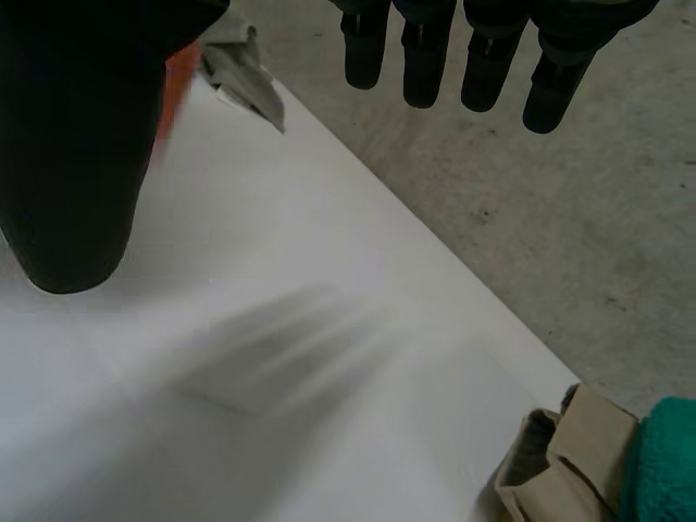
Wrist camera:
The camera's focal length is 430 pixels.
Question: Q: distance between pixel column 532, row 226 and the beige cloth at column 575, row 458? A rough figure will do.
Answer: 41 cm

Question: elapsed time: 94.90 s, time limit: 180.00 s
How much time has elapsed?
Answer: The elapsed time is 94.90 s.

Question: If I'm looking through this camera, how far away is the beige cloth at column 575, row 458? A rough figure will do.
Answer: 27 cm

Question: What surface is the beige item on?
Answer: A plain white surface

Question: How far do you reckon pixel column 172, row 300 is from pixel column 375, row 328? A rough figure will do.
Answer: 18 cm

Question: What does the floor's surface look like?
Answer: Mottled grey with dark specks

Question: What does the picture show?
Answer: Black robot fingers are above a white surface with folded beige and green fabric at one corner, a grey cloth-like item and something orange near the top left, and a concrete-like floor beyond.

